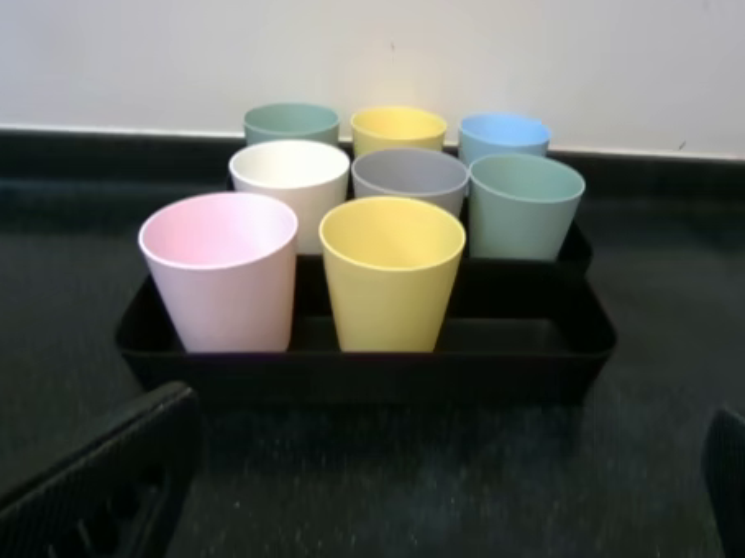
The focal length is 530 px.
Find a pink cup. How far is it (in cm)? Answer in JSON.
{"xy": [220, 269], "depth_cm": 23.4}
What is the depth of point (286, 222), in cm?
27.8
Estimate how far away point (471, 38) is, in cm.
44.1
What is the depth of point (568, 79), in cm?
46.5
